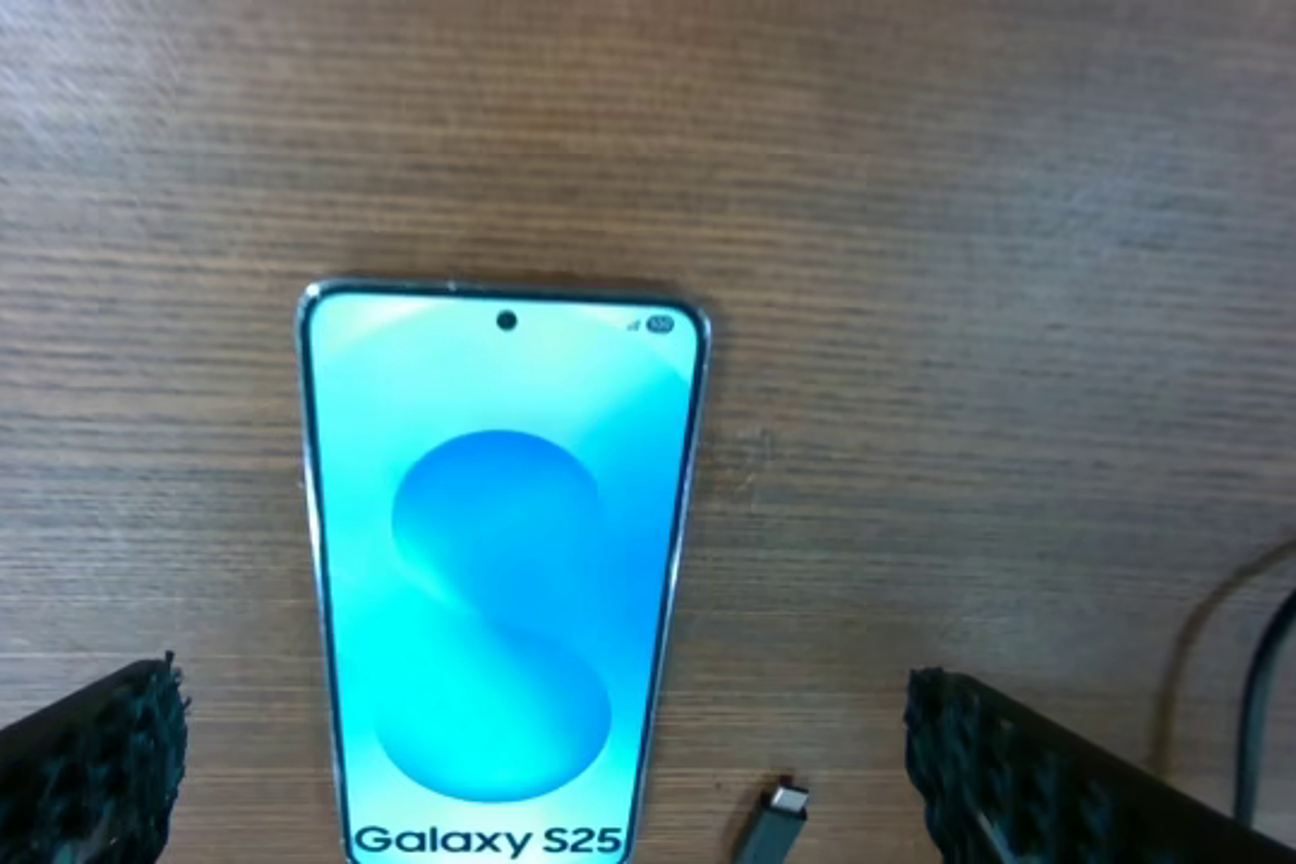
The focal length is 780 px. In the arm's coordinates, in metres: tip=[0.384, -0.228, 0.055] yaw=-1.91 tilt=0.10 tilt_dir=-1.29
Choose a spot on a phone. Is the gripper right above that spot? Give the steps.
Phone: at (502, 399)
Where the gripper would land: (530, 496)
Error right in the image ≈ -0.005 m
Error up in the image ≈ 0.020 m
Image right, in the arm's axes = (cos(yaw), sin(yaw)) = (cos(-1.91), sin(-1.91)) = (-0.333, -0.943)
Image up, in the arm's axes = (-sin(yaw), cos(yaw)) = (0.943, -0.333)
Move = error right × image right + error up × image up = -0.005 × (-0.333, -0.943) + 0.020 × (0.943, -0.333) = (0.021, -0.002) m
New position = tip + move = (0.384, -0.228) + (0.021, -0.002) = (0.405, -0.230) m
Length of the move = √(0.021² + (-0.002)²) = 0.021 m
Lined up (within 0.02 m)? 0.021 ≥ 0.02, so no
